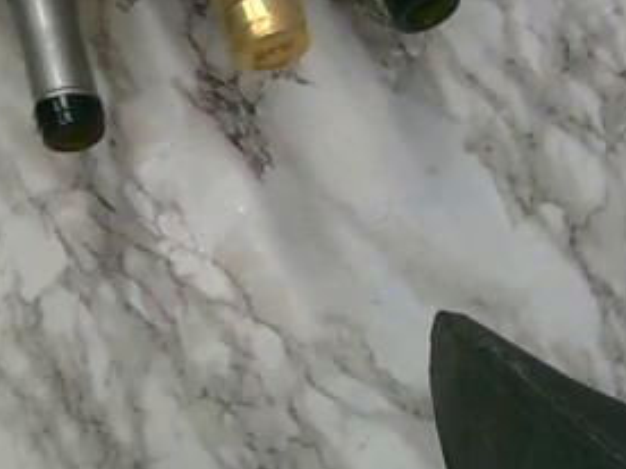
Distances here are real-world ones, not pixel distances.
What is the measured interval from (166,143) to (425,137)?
0.419 feet

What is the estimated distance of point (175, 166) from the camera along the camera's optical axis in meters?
0.437

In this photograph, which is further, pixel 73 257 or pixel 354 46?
pixel 354 46

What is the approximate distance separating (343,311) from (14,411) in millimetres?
158

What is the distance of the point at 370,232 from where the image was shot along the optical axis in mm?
428

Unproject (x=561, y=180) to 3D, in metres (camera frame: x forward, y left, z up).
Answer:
(0.437, -0.117, 0.026)

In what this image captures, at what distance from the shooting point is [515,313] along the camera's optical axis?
416 millimetres

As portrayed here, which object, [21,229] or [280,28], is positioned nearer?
[280,28]

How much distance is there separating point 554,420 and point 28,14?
1.046 ft

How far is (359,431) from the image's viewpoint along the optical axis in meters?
0.397

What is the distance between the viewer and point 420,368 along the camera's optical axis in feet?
1.334

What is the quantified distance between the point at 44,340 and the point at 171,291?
0.064 m

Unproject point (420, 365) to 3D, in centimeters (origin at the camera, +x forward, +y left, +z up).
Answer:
(40.7, -4.7, -5.9)

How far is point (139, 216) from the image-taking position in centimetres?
42.9

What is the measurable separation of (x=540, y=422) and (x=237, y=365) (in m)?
0.314

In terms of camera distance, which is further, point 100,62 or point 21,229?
point 100,62

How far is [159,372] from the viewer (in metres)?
0.404

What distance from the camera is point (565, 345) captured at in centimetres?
41.1

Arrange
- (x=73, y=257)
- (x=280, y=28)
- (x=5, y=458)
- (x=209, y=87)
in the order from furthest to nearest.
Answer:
(x=209, y=87), (x=73, y=257), (x=5, y=458), (x=280, y=28)

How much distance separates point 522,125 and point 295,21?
187mm

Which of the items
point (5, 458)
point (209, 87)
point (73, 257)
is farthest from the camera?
point (209, 87)

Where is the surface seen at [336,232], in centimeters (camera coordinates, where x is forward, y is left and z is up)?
(42.7, -1.0, 0.1)

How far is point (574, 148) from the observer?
1.453ft
